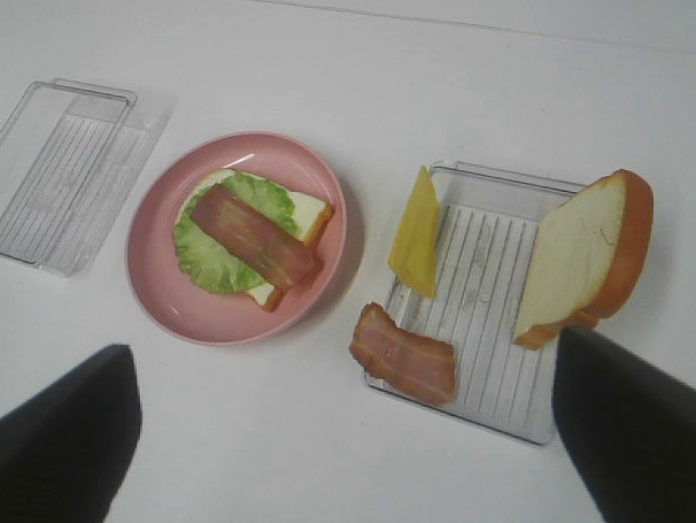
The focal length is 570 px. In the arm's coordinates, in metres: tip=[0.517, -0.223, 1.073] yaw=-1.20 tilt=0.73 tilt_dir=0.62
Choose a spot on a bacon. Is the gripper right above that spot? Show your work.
Bacon: pixel (417, 362)
Going straight down, the gripper lands at: (421, 411)
Gap right in the picture ≈ 0.000 m
Gap up in the picture ≈ 0.035 m
Picture right, in the arm's axes = (cos(yaw), sin(yaw)) = (cos(-1.20), sin(-1.20)) = (0.362, -0.932)
Picture up, in the arm's axes = (-sin(yaw), cos(yaw)) = (0.932, 0.362)
Move = gap right × picture right + gap up × picture up = 0.000 × (0.362, -0.932) + 0.035 × (0.932, 0.362) = (0.033, 0.013) m
Goal = tip + move = (0.517, -0.223) + (0.033, 0.013) = (0.550, -0.210) m
Distance to move = √(0.033² + 0.013²) = 0.035 m
Lined up (within 0.02 m)? 0.035 ≥ 0.02, so no
